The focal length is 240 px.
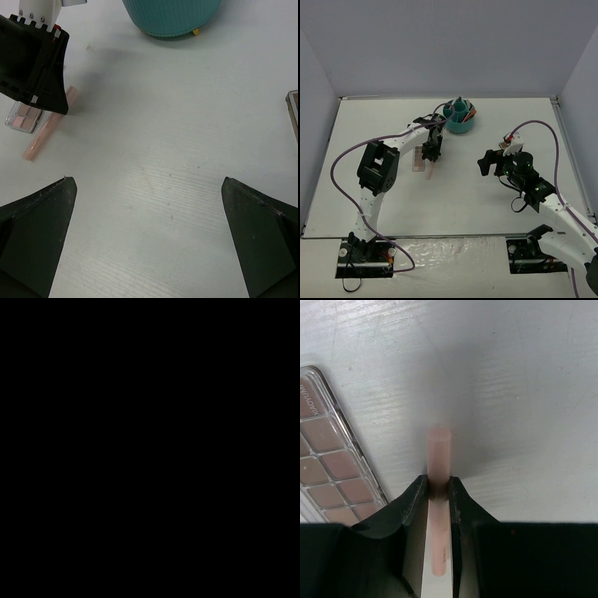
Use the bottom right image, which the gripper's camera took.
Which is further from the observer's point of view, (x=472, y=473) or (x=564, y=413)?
(x=472, y=473)

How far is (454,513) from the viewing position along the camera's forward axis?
8.7cm

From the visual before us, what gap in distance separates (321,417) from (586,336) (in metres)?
0.129

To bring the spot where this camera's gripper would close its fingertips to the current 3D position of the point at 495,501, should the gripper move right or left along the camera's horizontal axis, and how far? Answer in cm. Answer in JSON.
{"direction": "right", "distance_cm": 3.8}

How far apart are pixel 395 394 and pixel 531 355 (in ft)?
0.217

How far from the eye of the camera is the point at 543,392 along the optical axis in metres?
0.120

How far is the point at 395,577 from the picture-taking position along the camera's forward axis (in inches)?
2.55

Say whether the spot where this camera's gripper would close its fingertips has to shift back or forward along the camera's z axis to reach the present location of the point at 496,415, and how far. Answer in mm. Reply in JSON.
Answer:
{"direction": "back", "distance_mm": 22}

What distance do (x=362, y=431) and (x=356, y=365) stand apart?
0.035 meters

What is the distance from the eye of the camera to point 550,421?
13.0cm

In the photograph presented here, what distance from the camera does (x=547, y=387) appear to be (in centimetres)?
11.9

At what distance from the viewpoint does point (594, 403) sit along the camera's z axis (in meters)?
0.124

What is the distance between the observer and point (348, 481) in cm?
14.5

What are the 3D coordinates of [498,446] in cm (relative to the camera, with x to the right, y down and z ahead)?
(2.8, -0.1, 13.8)

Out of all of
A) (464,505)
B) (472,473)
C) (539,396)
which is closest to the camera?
(464,505)

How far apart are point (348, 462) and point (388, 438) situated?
0.093ft

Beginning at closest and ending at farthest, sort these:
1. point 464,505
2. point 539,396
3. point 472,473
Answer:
point 464,505, point 539,396, point 472,473

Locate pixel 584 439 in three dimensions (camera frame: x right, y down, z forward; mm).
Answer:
(77, -5, 136)

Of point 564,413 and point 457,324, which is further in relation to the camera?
point 564,413

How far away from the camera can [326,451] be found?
132 mm

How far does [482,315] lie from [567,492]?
4.83 inches

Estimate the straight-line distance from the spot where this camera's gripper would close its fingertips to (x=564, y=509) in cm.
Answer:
9.3

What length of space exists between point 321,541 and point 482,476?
124mm

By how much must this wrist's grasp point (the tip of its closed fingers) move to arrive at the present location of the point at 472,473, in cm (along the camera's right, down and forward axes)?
(2.0, -0.4, 0.0)

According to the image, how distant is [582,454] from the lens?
0.468 feet

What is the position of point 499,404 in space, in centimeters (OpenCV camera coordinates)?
(2.6, -2.2, 12.3)

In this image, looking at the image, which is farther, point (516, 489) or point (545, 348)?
point (516, 489)
